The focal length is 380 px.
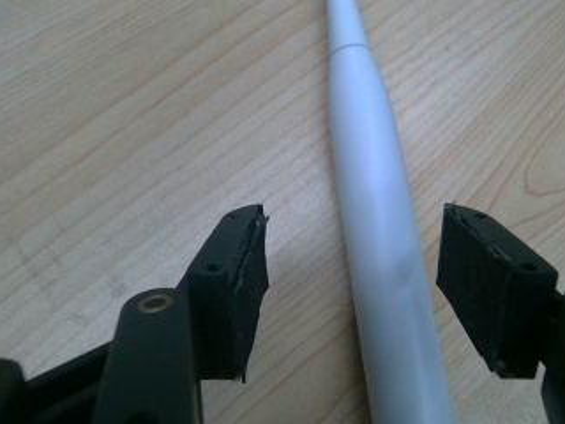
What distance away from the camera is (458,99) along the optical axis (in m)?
0.152

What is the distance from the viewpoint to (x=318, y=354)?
13.5 centimetres

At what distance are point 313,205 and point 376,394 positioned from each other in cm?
6.9

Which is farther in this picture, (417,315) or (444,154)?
(444,154)

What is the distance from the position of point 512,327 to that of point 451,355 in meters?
0.073

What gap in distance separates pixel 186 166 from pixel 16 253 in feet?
0.222

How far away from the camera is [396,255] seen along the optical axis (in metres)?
0.123

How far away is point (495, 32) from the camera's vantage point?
15.8cm

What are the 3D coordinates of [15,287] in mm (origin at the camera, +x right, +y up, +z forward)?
(-95, -27, 144)

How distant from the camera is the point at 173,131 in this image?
0.505 feet

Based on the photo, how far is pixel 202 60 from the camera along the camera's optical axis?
0.524 feet

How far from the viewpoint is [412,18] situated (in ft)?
0.527

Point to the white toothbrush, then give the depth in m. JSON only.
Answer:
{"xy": [376, 239], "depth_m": 0.125}

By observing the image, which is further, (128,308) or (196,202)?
(196,202)

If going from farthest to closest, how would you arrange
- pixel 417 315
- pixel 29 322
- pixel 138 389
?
pixel 29 322, pixel 417 315, pixel 138 389

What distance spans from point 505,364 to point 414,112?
108 mm

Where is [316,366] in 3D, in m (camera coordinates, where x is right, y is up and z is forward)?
(0.012, -0.055, 0.135)

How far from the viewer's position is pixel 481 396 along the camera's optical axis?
0.130 meters
